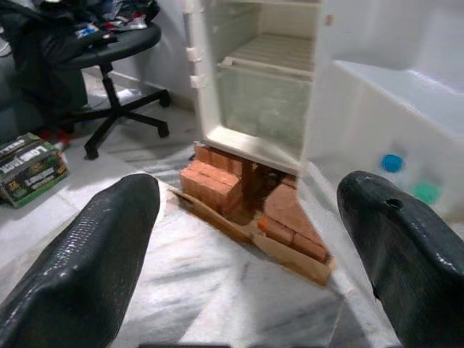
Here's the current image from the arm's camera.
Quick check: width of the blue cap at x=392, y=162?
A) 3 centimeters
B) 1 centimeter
A

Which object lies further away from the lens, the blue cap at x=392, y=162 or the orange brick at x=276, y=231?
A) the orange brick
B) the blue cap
A

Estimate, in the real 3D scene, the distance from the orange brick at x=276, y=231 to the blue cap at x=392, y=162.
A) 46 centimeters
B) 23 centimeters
A

